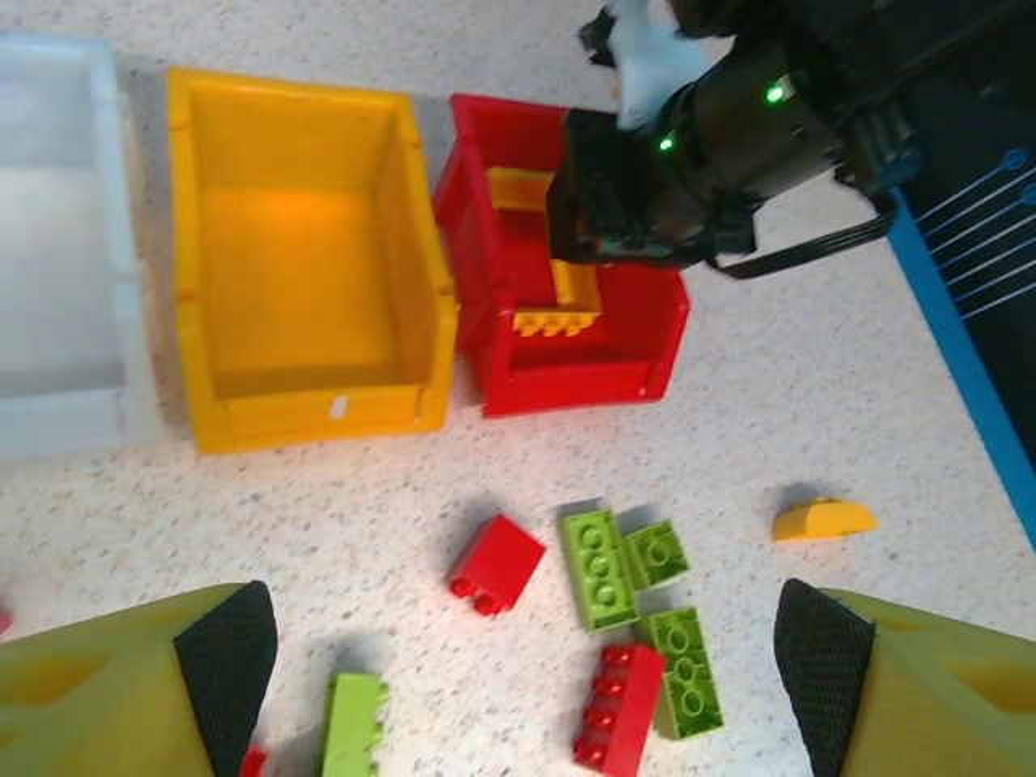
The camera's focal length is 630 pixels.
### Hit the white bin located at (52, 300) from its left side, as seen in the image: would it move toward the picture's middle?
yes

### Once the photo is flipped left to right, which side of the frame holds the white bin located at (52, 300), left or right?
right

